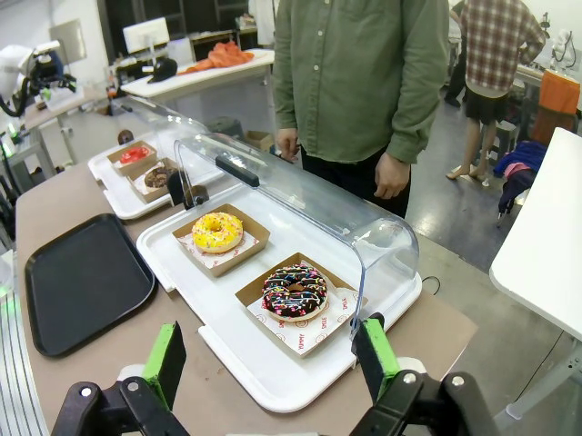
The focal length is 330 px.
Prompt: Let's figure out how wide the donut at (294,291) is.
[A] 0.09 meters
[B] 0.17 meters
[C] 0.30 meters
[D] 0.05 meters
Response: A

Prompt: The black tray at (89,277) and the donut at (294,291): which is further from the camera?
[A] the donut
[B] the black tray
Response: B

